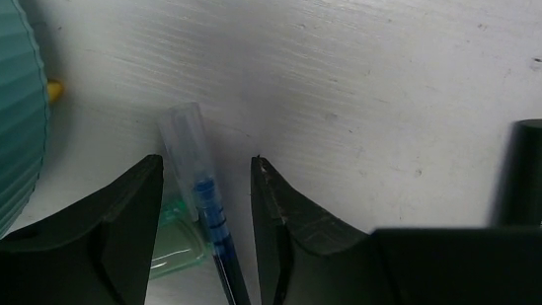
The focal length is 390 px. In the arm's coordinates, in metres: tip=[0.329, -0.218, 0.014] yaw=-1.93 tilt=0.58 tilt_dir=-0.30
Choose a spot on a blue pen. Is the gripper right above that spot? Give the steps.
Blue pen: at (181, 124)
Spot straight below the gripper: (205, 160)
Error right in the image ≈ -0.010 m
Error up in the image ≈ 0.015 m
Image right, in the arm's axes = (cos(yaw), sin(yaw)) = (cos(-1.93), sin(-1.93)) = (-0.352, -0.936)
Image up, in the arm's axes = (-sin(yaw), cos(yaw)) = (0.936, -0.352)
Move = error right × image right + error up × image up = -0.010 × (-0.352, -0.936) + 0.015 × (0.936, -0.352) = (0.018, 0.004) m
New position = tip + move = (0.329, -0.218) + (0.018, 0.004) = (0.347, -0.214) m
Length of the move = √(0.018² + 0.004²) = 0.018 m
Lined up (within 0.02 m)? 0.018 < 0.02, so yes
